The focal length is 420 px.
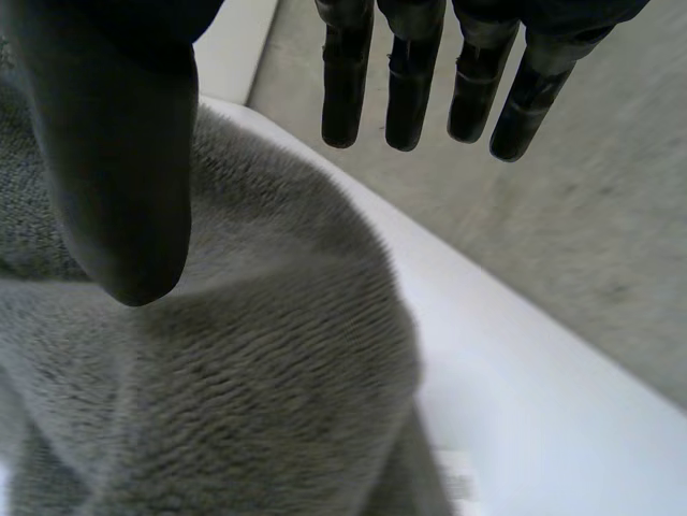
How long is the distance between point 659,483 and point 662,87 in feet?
1.318

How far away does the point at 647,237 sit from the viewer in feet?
1.572

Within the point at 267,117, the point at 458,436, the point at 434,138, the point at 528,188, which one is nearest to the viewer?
the point at 458,436

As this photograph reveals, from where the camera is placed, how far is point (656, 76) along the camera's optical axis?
1.529ft

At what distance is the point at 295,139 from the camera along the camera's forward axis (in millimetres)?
838

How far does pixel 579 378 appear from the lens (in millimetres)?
439

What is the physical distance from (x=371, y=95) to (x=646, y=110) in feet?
1.306

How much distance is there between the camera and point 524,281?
0.573 meters

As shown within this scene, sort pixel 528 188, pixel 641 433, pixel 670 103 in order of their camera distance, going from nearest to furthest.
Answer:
pixel 641 433, pixel 670 103, pixel 528 188

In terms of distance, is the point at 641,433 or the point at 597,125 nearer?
the point at 641,433

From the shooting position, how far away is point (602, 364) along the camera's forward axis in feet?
1.603

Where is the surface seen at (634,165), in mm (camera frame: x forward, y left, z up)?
(483, -341, 103)

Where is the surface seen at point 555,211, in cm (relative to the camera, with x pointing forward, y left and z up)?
(54.2, -27.8, 5.6)

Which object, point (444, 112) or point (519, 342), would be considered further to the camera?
point (444, 112)

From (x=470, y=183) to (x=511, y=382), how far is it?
0.320 m

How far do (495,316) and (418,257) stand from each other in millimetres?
122

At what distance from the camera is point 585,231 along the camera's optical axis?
521 mm

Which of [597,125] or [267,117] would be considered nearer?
[597,125]

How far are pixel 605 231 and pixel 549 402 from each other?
243 millimetres

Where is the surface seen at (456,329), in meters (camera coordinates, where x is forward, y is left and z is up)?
(0.428, -0.118, -0.076)

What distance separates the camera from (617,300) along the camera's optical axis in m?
0.502

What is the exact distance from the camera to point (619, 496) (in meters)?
0.315

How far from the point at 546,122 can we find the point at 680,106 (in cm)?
13.5
